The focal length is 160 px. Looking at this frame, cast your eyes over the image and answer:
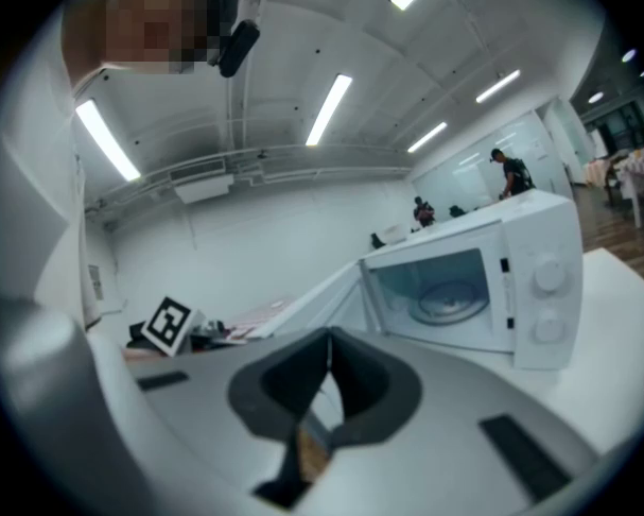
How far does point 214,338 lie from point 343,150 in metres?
4.54

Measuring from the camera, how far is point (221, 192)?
2572 millimetres

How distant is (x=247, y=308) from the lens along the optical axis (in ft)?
8.68

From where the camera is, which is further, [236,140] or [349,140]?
[349,140]

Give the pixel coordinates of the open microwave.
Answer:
(484,280)

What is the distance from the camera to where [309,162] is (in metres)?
3.25

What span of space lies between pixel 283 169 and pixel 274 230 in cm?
131.5

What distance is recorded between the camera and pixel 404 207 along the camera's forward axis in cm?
453.1

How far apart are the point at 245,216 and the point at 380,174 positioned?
4100 millimetres

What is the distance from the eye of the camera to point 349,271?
41.3cm

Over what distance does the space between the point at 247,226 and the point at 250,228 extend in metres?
0.08

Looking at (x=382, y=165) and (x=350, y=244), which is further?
(x=382, y=165)

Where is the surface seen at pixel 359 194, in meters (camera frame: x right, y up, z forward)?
(0.990, 1.685, 3.997)

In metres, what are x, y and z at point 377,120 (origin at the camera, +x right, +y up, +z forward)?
(1.380, 3.456, 3.091)

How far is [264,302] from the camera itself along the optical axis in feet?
9.09

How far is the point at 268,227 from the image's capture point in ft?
10.04

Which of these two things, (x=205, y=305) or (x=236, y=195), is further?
(x=236, y=195)

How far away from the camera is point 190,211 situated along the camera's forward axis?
2.56 metres
